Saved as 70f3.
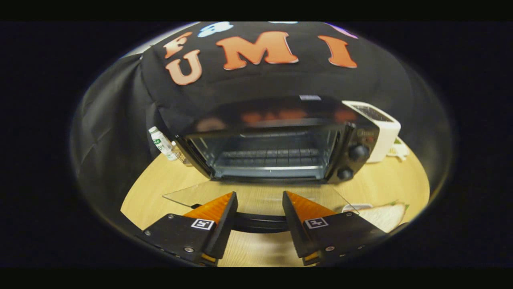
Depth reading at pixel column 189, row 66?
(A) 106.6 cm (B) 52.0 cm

(B) 52.0 cm

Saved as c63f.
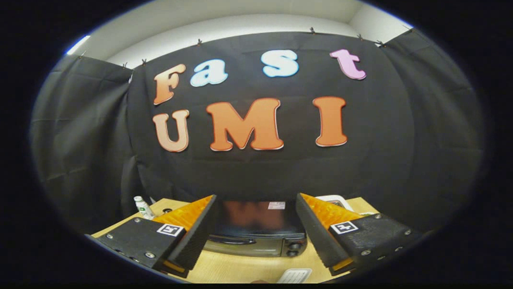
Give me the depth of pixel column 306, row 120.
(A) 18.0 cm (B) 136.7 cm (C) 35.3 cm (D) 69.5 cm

(D) 69.5 cm

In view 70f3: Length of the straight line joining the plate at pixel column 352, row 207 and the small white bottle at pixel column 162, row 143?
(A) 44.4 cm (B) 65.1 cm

(B) 65.1 cm

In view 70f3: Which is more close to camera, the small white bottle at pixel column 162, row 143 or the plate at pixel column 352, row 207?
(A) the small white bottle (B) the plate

(B) the plate

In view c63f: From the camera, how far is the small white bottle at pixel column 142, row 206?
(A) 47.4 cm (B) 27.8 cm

(A) 47.4 cm

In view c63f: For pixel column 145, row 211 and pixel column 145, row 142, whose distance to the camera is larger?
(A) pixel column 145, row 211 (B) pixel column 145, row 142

(B) pixel column 145, row 142

